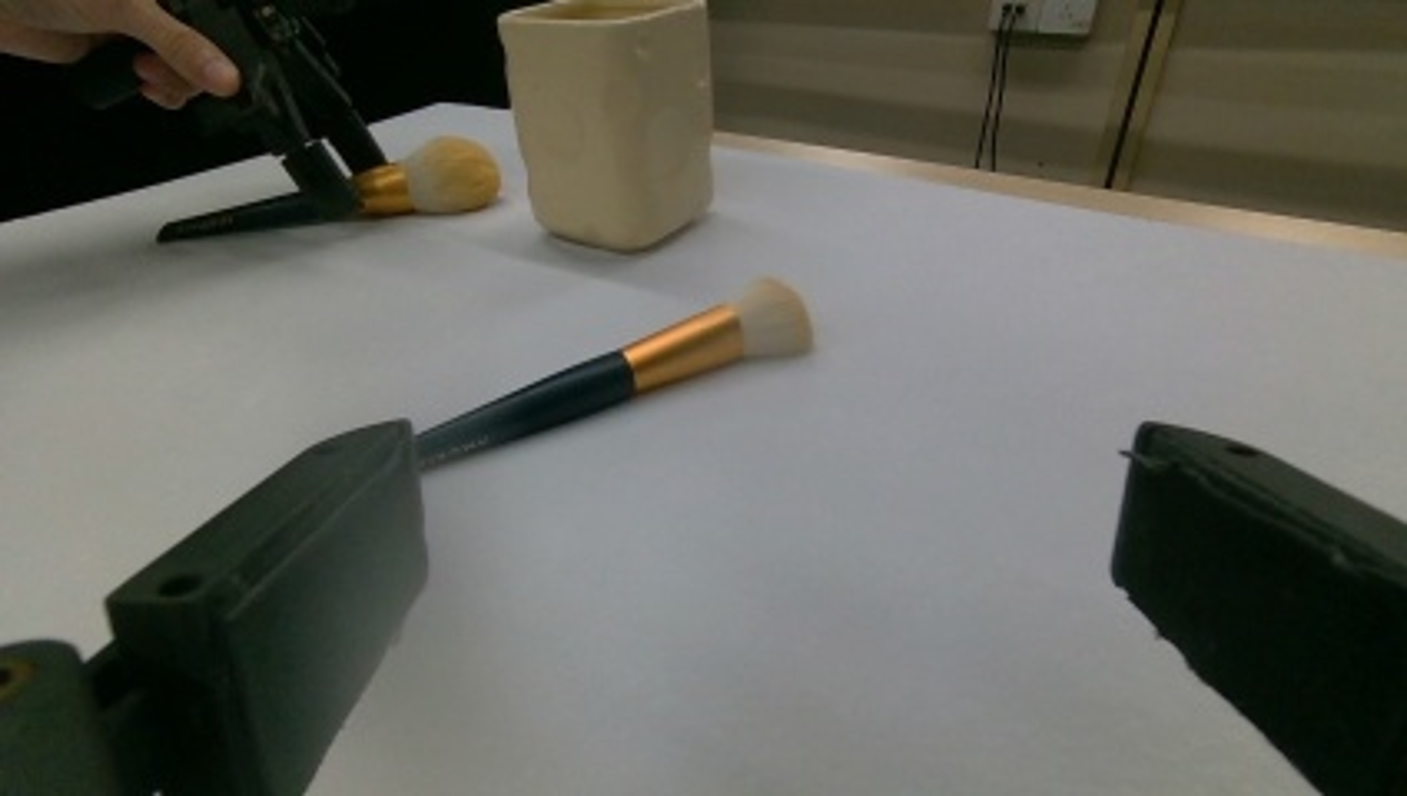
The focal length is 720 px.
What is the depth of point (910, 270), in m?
0.34
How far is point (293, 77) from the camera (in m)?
0.40
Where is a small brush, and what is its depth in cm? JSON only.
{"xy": [758, 323], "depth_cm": 27.2}
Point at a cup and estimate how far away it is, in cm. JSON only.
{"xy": [608, 58], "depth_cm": 30.8}
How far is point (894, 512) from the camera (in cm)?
21.2
